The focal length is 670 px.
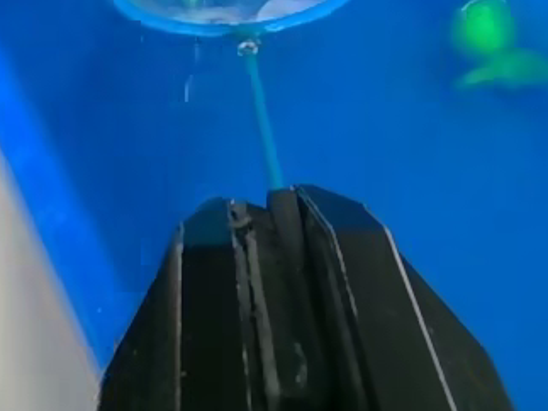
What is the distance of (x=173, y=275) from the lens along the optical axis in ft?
0.23

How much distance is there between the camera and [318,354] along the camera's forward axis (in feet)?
0.21

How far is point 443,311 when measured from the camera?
6.8 centimetres

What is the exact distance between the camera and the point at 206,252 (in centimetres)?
7.2

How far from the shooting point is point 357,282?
0.221 feet

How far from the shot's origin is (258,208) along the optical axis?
0.275 ft

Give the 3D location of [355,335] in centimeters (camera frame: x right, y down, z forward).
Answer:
(0.7, 1.2, 6.3)

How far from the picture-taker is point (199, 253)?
2.82 inches

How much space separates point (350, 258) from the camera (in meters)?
0.07

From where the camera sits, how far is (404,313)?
0.216 feet
